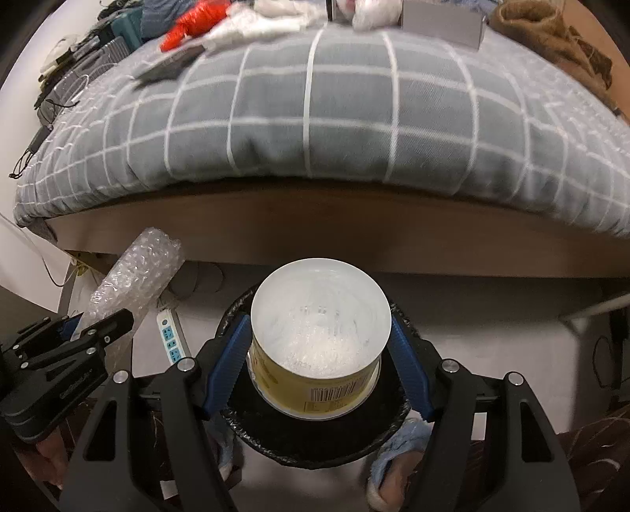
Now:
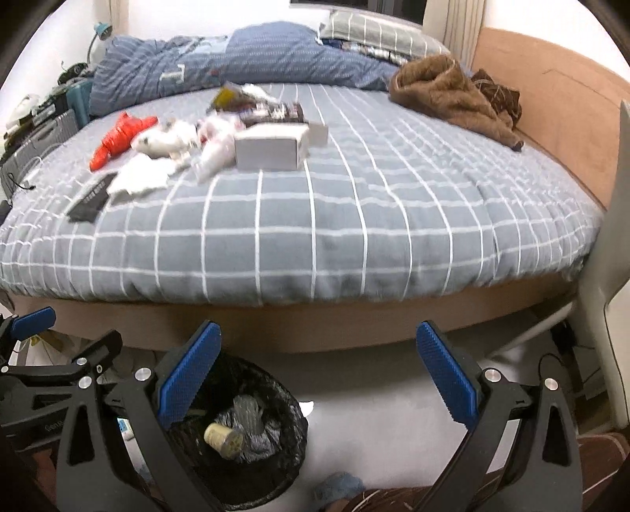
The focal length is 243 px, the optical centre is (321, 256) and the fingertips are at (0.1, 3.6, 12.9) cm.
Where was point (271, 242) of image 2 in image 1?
[489, 109]
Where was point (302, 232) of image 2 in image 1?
[514, 110]
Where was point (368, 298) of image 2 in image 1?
[552, 211]
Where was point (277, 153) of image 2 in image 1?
[457, 24]
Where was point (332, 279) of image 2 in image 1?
[537, 177]
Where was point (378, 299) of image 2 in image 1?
[558, 216]
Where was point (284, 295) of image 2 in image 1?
[491, 184]
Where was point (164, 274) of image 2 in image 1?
[321, 123]
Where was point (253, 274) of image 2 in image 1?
[469, 142]
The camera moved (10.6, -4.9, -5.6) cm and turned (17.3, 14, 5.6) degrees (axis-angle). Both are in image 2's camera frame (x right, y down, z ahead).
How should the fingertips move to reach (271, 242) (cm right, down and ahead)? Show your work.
In image 1: (489, 109)
Lens distortion: too large to triangulate
Depth ≈ 20.1 cm
Right of the camera = (x − centre x) × depth ÷ focal length = (271 − 321) × 20.1 ÷ 243 = -4.1 cm
Down from the camera = (y − centre y) × depth ÷ focal length = (242 − 256) × 20.1 ÷ 243 = -1.2 cm
Offset = (right, down, depth) − fingertips = (-4.1, -1.2, 20.1) − (0.1, 3.6, 12.9) = (-4.2, -4.8, 7.2) cm
Would closing now pinch that exact spot? no
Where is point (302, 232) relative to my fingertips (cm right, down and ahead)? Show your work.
In image 1: (514, 110)
Lens distortion: too large to triangulate
Depth ≈ 20.8 cm
Right of the camera = (x − centre x) × depth ÷ focal length = (302 − 321) × 20.8 ÷ 243 = -1.6 cm
Down from the camera = (y − centre y) × depth ÷ focal length = (232 − 256) × 20.8 ÷ 243 = -2.1 cm
Offset = (right, down, depth) − fingertips = (-1.6, -2.1, 20.8) − (0.1, 3.6, 12.9) = (-1.7, -5.7, 7.9) cm
Would closing now pinch that exact spot? no
